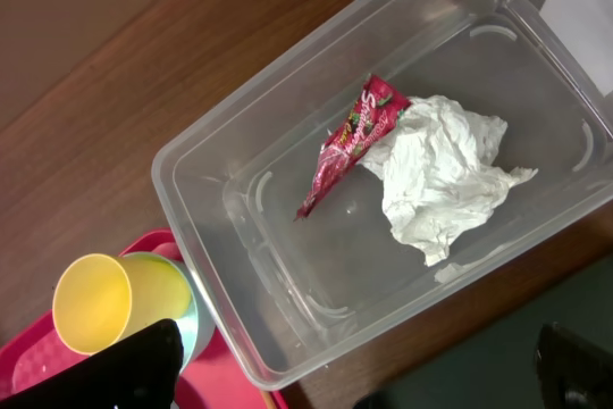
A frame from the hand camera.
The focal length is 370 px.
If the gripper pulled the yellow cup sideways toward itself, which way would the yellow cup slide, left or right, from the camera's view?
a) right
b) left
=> a)
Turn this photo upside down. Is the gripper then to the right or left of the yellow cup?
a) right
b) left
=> b)
